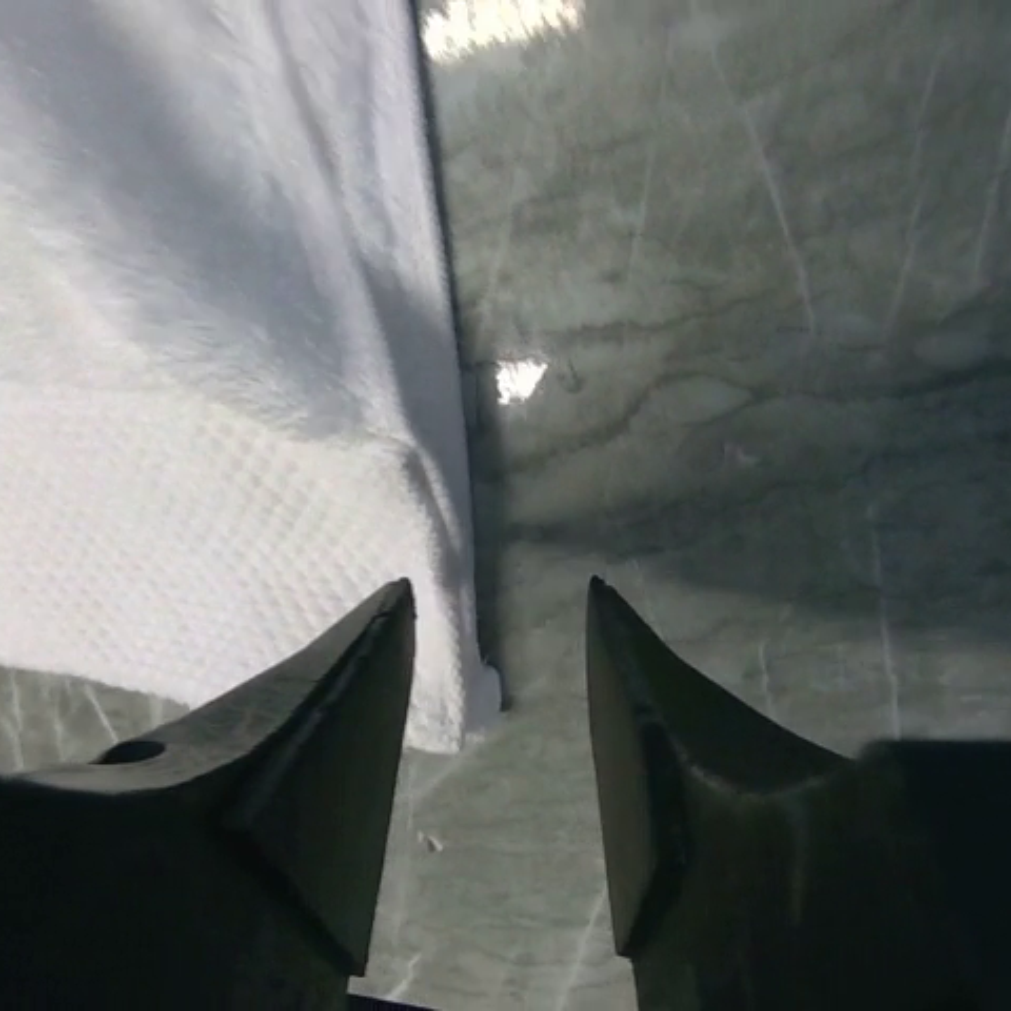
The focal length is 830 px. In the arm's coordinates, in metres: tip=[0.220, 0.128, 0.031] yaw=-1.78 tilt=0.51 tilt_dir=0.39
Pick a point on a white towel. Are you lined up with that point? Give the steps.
White towel: at (152, 409)
Going straight down, the gripper lands at: (530, 552)
Error right in the image ≈ -0.079 m
Error up in the image ≈ 0.025 m
Image right, in the arm's axes = (cos(yaw), sin(yaw)) = (cos(-1.78), sin(-1.78)) = (-0.208, -0.978)
Image up, in the arm's axes = (-sin(yaw), cos(yaw)) = (0.978, -0.208)
Move = error right × image right + error up × image up = -0.079 × (-0.208, -0.978) + 0.025 × (0.978, -0.208) = (0.041, 0.072) m
New position = tip + move = (0.220, 0.128) + (0.041, 0.072) = (0.261, 0.200) m
Length of the move = √(0.041² + 0.072²) = 0.083 m
Lined up (within 0.02 m)? 0.083 ≥ 0.02, so no
